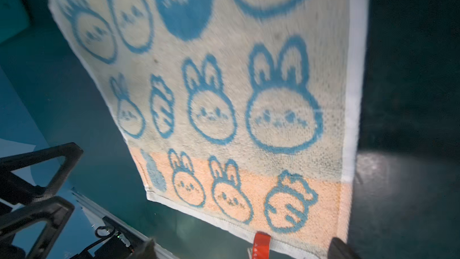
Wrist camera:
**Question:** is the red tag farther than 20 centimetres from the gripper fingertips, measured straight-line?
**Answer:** no

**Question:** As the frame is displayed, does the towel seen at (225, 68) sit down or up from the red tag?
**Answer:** up

